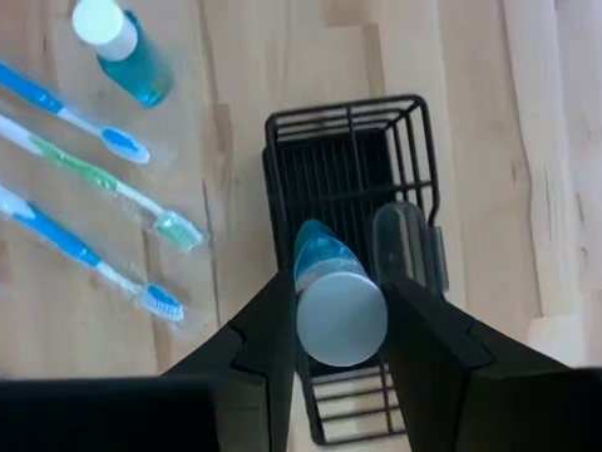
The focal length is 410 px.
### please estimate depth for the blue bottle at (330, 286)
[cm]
approximately 9.2 cm

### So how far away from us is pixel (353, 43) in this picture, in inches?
approximately 11.0 in

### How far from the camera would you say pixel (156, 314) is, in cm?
approximately 27.5 cm

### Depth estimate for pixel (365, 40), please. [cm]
approximately 27.9 cm

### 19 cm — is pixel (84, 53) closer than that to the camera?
no

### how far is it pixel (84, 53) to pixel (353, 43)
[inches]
approximately 7.1 in

